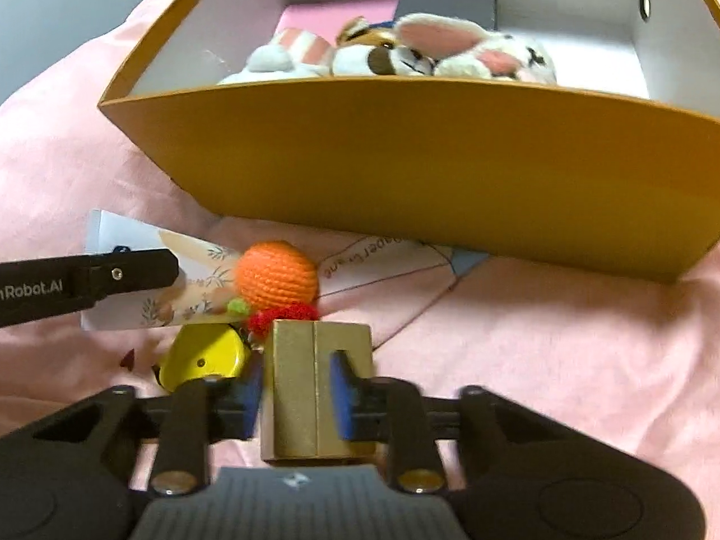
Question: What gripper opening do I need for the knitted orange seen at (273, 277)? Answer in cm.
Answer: 4.1

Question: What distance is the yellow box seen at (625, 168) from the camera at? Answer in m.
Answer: 0.109

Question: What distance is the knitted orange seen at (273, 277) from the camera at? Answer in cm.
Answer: 20.4

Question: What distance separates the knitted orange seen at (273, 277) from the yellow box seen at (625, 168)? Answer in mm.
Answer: 161

